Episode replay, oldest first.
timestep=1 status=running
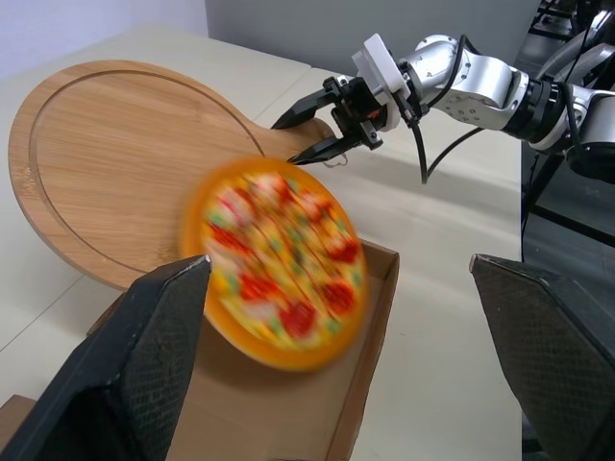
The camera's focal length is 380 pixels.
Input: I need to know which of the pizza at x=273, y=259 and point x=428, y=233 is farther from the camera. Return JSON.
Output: {"result": "point x=428, y=233"}
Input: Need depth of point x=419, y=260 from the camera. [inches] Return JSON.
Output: {"result_in": 16.1}
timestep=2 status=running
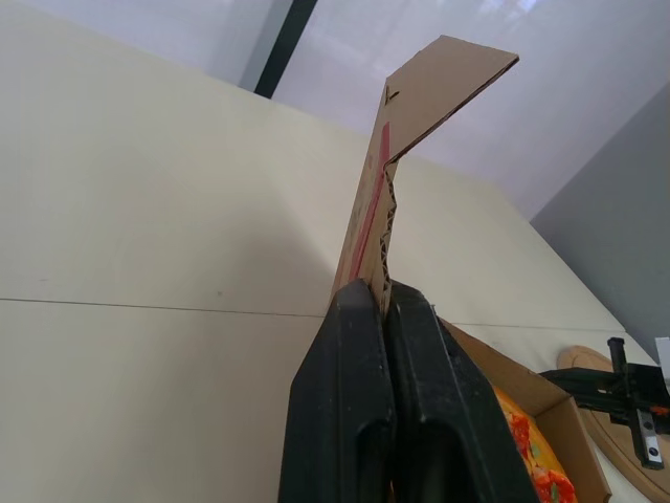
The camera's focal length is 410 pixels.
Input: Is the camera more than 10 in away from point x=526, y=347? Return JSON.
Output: {"result": true}
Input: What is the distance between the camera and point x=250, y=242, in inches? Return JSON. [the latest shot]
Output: {"result_in": 13.7}
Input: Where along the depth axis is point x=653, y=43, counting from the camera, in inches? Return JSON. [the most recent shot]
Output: {"result_in": 31.8}
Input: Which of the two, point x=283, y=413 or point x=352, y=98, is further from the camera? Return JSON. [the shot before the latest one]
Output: {"result": "point x=352, y=98"}
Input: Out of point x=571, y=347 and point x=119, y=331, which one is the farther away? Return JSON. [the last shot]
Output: {"result": "point x=571, y=347"}
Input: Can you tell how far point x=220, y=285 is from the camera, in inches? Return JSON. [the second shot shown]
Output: {"result_in": 11.6}
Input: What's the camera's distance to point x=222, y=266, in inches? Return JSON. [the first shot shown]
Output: {"result_in": 10.2}
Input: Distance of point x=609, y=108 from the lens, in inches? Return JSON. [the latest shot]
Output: {"result_in": 34.2}
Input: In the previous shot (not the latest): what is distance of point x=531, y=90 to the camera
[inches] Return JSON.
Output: {"result_in": 14.3}
